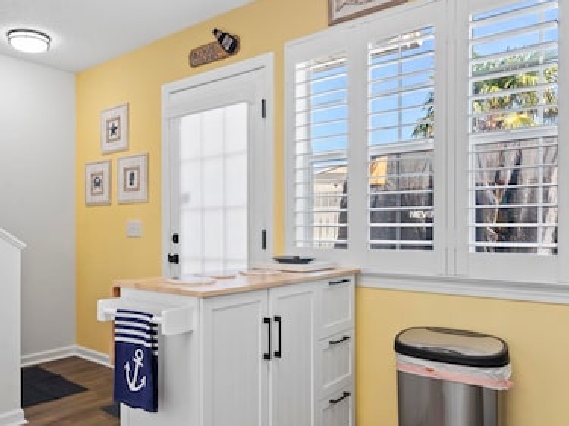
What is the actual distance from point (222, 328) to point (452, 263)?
1.27 metres

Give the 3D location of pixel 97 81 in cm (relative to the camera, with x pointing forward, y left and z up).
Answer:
(422, 172, 122)

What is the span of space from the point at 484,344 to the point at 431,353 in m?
0.24

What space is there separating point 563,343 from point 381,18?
5.88 feet

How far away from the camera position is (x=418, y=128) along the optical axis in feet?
8.47

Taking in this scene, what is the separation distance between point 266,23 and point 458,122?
4.58 ft

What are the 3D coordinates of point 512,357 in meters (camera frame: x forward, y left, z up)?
(2.34, -1.02, -0.67)

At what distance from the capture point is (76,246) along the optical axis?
14.4 feet

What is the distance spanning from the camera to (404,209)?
259 cm

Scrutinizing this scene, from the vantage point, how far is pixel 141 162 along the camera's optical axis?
12.5ft

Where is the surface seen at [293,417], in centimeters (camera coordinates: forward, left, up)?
(215, -3, -93)

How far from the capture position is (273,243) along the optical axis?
3035mm

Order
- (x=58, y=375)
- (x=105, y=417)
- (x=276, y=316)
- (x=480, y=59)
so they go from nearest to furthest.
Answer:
(x=276, y=316)
(x=480, y=59)
(x=105, y=417)
(x=58, y=375)

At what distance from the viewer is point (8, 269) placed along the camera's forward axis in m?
2.80

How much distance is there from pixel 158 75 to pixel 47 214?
1709 mm

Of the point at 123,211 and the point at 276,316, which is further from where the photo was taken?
the point at 123,211

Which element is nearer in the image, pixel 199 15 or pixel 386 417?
pixel 386 417

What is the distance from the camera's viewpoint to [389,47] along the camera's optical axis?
2670mm

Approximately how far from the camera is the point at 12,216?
390 cm

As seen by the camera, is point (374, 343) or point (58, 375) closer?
point (374, 343)

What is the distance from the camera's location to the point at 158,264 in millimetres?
3674

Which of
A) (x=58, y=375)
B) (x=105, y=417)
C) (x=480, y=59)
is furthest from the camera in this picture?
(x=58, y=375)

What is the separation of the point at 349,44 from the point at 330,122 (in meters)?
0.43
